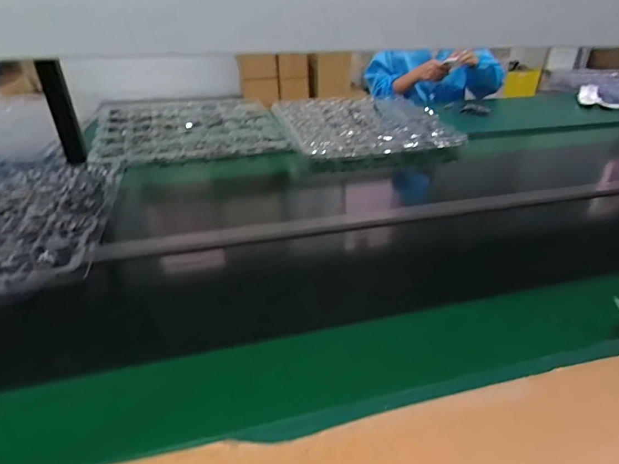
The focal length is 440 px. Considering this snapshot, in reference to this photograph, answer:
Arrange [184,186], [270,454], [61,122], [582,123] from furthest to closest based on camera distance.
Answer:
1. [582,123]
2. [184,186]
3. [61,122]
4. [270,454]

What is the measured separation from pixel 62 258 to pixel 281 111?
95.0cm

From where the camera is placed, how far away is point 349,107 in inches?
60.51

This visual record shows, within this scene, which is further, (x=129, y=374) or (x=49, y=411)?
(x=129, y=374)

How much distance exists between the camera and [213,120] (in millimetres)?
1485

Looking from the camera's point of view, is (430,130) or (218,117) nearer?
(430,130)

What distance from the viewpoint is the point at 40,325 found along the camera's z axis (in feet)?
2.699

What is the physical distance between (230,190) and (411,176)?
97.6 cm

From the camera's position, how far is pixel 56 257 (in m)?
0.749

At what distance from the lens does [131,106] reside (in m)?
1.615

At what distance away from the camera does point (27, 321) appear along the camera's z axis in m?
0.805

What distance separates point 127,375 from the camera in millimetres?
609

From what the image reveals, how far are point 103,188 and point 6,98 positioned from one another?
2.635ft

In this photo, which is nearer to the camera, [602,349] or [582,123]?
[602,349]

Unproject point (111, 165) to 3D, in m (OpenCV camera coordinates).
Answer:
(-0.474, -0.161, 1.097)

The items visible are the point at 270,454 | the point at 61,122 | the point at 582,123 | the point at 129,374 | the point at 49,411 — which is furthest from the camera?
the point at 582,123

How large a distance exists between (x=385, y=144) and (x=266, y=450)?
91.8cm

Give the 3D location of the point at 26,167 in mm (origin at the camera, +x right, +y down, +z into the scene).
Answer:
(-672, -155, 1107)

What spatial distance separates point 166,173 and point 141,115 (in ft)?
1.305

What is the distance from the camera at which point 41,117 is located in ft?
4.382

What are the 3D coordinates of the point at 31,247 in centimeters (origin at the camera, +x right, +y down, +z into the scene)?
(-47.0, 2.7, 78.5)

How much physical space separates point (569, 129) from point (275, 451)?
195.3cm

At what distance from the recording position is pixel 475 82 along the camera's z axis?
1.749 meters
